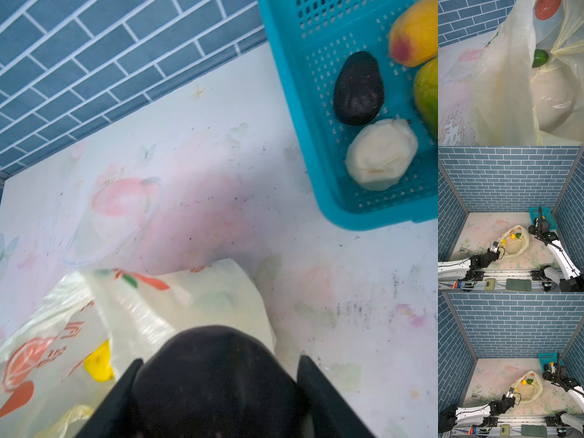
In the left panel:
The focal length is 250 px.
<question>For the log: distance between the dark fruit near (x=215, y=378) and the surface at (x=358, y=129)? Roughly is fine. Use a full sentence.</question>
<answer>In the real scene, the dark fruit near (x=215, y=378) and the surface at (x=358, y=129) are separated by 14 inches, point to point.</answer>
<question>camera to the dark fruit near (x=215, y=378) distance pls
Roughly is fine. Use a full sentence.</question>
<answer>The z-distance from the camera to the dark fruit near (x=215, y=378) is 3 inches.</answer>
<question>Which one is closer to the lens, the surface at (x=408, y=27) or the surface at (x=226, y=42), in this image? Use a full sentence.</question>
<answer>Looking at the surface at (x=408, y=27) and the surface at (x=226, y=42), what sits nearer the lens is the surface at (x=408, y=27).</answer>
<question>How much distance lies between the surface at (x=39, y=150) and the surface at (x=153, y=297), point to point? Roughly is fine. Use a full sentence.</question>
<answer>A straight line from the surface at (x=39, y=150) to the surface at (x=153, y=297) would be 29 inches long.</answer>
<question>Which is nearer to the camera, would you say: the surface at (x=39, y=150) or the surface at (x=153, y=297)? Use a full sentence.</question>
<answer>Measured from the camera, the closer of the surface at (x=39, y=150) and the surface at (x=153, y=297) is the surface at (x=153, y=297).</answer>
